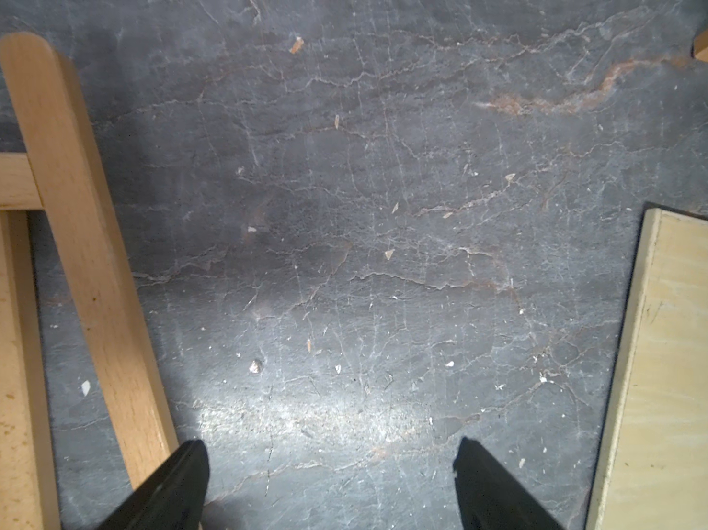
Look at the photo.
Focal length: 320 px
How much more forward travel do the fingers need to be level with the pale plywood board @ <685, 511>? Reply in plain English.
In the gripper's forward direction, the gap from the tips to the pale plywood board @ <685, 511> measures 7.8 cm.
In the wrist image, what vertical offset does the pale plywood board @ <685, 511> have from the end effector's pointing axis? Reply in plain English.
The up/down offset of the pale plywood board @ <685, 511> from the tool axis, in the gripper frame, is 16.7 cm down.
